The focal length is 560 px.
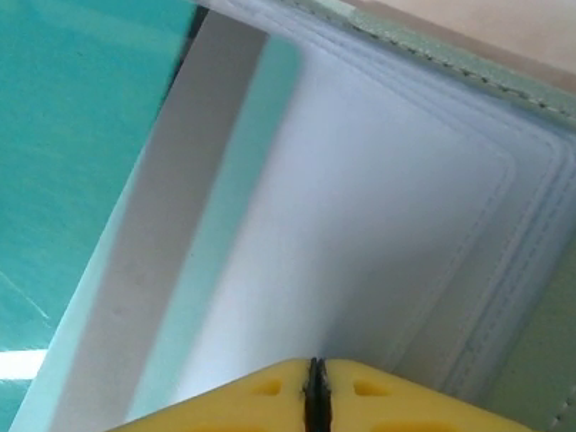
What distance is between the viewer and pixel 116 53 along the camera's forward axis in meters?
0.092

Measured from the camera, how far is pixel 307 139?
3.44 inches

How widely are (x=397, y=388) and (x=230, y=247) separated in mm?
35

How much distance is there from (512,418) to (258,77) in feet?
0.214

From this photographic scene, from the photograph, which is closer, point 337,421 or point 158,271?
point 337,421

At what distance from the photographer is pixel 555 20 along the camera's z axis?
78 millimetres

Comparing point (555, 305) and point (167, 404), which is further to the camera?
point (167, 404)

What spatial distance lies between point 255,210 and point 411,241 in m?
0.025

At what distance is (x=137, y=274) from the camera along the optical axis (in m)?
0.099

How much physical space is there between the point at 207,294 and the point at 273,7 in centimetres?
4.9

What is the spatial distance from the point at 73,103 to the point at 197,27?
0.025m

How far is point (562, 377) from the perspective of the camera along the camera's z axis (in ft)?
0.265

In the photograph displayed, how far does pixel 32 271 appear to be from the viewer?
10.4cm

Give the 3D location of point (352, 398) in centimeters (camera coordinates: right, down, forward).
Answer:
(0.9, 2.4, 7.7)

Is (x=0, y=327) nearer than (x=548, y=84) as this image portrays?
No

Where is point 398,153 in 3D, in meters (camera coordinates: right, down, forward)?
(0.017, -0.009, 0.084)

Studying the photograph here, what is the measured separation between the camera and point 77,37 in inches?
3.68

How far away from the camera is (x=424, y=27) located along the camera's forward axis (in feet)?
0.280

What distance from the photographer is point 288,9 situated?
89 millimetres

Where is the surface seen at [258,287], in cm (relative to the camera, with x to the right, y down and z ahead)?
(-0.5, 1.2, 9.4)

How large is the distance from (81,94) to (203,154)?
0.077ft
